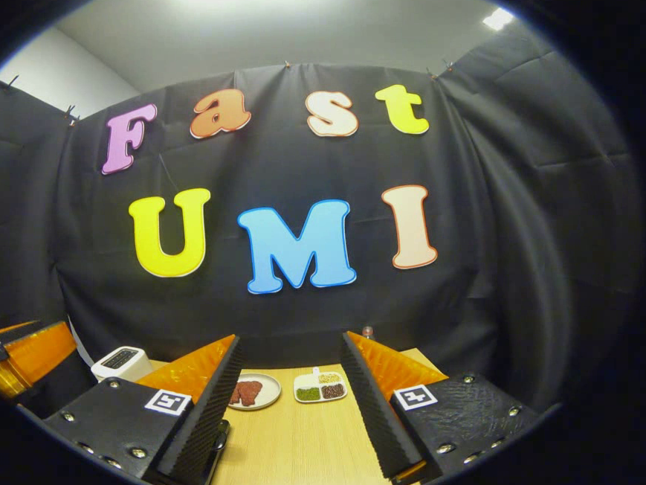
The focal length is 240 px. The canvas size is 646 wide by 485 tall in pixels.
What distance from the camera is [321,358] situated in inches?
30.58

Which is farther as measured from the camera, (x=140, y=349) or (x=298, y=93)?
(x=298, y=93)

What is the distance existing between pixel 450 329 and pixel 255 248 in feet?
2.731

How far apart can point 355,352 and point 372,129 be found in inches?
35.83

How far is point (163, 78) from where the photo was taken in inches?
51.24

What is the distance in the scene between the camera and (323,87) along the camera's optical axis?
0.815 metres

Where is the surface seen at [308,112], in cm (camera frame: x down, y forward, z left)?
(-56.0, 79.3, 3.7)

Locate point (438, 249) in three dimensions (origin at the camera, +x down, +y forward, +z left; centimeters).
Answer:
(3.0, 80.7, -42.7)

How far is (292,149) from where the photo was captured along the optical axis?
778mm

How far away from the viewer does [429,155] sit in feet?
2.705

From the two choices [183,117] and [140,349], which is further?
[183,117]

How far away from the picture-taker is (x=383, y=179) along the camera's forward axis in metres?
0.805

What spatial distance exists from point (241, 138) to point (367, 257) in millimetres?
648

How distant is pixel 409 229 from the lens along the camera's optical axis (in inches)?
31.56

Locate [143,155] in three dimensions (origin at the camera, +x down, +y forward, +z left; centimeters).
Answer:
(-38.5, 67.2, 67.6)

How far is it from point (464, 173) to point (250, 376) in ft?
3.813

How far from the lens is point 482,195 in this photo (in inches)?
30.89

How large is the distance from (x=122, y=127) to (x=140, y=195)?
1.349ft

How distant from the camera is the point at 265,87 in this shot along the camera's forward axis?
30.33 inches

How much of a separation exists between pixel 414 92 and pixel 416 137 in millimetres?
319

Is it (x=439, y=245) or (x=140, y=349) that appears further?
(x=439, y=245)
